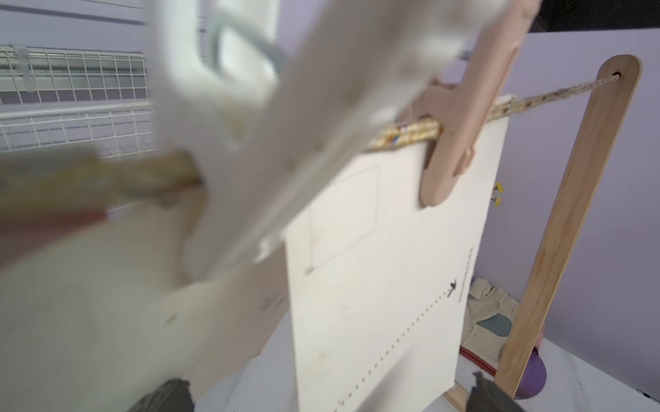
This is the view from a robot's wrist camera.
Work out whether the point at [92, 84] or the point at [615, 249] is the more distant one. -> The point at [615, 249].
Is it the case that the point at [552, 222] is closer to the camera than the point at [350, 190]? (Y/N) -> N.
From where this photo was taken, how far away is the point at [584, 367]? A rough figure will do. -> Around 57 centimeters.
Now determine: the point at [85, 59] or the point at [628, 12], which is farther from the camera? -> The point at [85, 59].
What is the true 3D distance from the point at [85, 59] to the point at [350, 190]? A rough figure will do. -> Around 35 centimeters.
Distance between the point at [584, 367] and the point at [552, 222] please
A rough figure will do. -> Around 44 centimeters.
